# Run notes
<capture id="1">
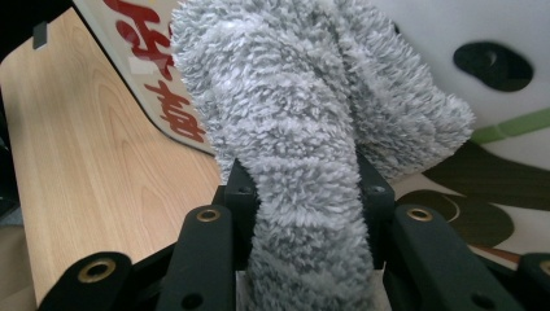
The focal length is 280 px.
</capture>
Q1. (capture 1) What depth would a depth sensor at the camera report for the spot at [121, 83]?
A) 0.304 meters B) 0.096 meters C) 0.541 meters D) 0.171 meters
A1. A)

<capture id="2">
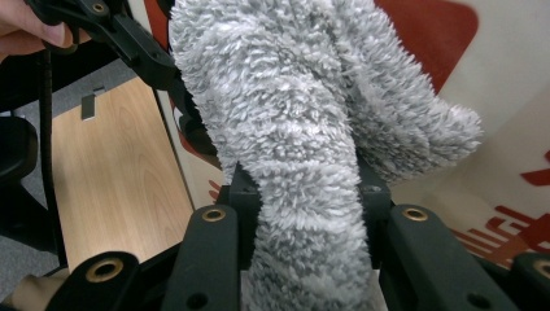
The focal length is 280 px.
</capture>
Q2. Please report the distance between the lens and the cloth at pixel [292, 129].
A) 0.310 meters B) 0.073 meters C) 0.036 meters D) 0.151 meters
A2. B)

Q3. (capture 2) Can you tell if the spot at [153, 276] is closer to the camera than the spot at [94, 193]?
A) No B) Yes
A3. B)

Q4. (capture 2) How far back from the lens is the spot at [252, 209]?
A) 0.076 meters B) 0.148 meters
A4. A)

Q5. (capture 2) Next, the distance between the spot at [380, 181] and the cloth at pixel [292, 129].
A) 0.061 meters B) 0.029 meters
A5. B)

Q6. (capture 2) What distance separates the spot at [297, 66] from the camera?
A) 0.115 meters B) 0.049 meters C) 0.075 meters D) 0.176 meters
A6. C)

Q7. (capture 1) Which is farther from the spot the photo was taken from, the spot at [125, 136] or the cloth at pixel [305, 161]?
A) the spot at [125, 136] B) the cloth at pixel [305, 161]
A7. A)

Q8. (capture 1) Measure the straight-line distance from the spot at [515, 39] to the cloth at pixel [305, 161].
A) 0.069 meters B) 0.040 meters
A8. A)

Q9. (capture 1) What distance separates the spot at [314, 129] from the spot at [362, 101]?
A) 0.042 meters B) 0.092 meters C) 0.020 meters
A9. C)

